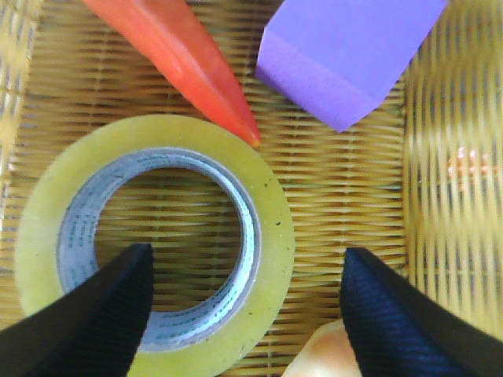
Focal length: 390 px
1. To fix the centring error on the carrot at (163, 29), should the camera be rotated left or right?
left
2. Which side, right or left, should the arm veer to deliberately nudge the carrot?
left
